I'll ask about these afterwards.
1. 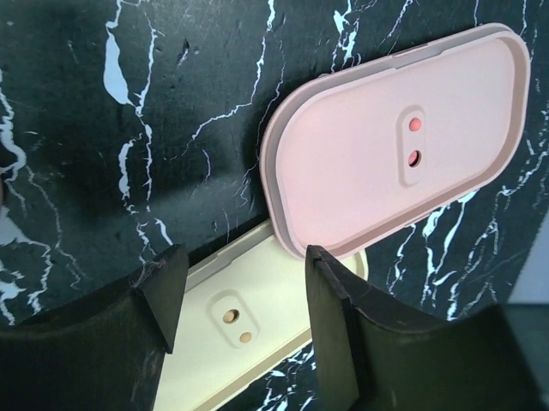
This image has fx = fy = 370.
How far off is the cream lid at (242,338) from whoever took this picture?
Maybe 22.5 cm.

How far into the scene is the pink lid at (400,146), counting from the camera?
About 21.2 cm from the camera.

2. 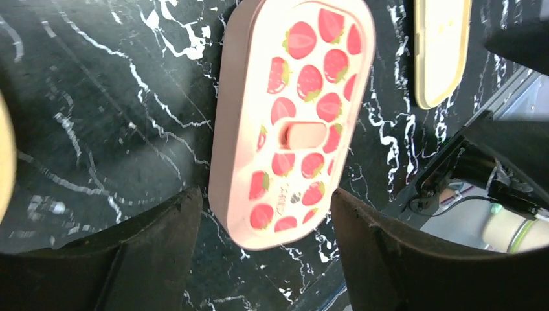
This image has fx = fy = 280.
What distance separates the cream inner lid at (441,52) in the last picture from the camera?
I'd say 32.5 cm.

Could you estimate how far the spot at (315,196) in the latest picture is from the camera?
About 22.8 cm from the camera.

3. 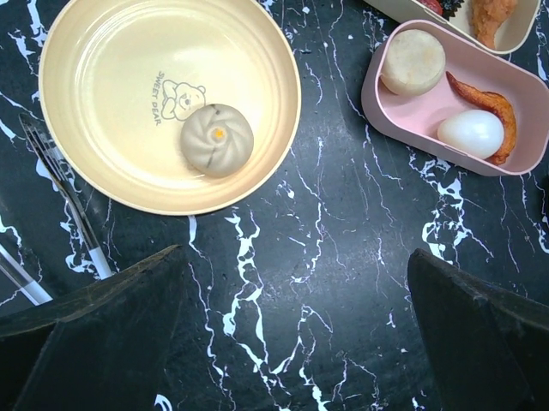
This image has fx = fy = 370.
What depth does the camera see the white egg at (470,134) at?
Depth: 32.5 cm.

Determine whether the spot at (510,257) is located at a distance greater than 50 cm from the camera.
no

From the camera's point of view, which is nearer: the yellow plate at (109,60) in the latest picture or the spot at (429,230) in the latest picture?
The yellow plate at (109,60) in the latest picture is the nearer one.

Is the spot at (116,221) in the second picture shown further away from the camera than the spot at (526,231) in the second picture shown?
no

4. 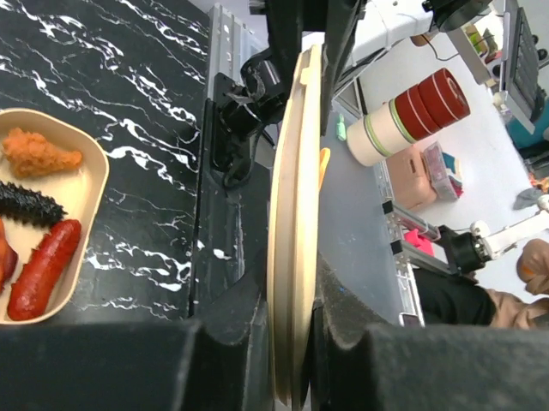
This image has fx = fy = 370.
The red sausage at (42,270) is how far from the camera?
30.8 cm, roughly.

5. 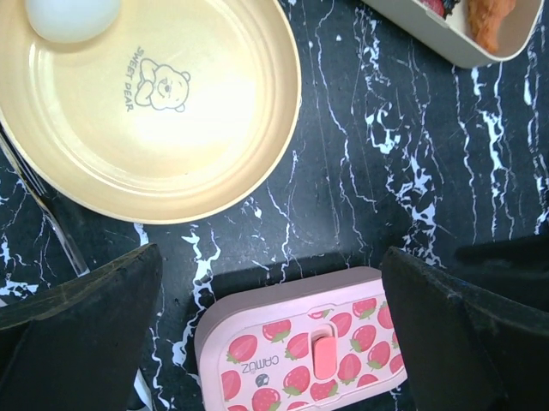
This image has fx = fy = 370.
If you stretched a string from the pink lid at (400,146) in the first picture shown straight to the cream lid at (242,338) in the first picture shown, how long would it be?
Around 14.7 cm.

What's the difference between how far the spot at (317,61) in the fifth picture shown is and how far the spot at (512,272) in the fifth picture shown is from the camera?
That's about 5.9 cm.

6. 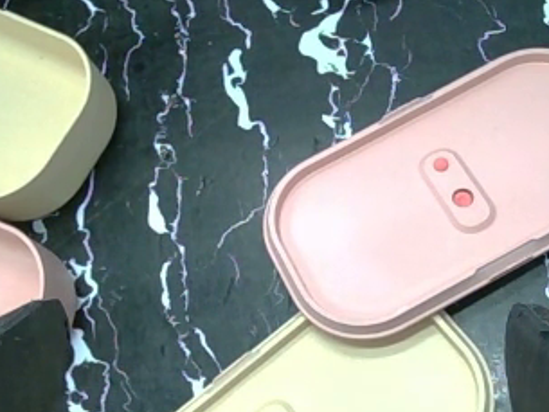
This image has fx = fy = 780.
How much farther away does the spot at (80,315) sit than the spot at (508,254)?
The spot at (80,315) is 6.1 cm farther back.

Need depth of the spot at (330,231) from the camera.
Close to 38.8 cm.

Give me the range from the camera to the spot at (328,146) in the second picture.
Looks like 21.3 cm.

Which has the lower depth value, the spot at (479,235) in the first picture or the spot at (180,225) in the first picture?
The spot at (180,225) in the first picture.

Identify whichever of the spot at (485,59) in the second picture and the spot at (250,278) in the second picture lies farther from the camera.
The spot at (485,59) in the second picture, I'd say.

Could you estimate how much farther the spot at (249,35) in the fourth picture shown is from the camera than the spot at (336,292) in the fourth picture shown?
Close to 68.0 cm.

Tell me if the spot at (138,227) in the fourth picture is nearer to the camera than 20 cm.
no

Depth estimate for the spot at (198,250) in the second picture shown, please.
Its depth is about 24.7 cm.

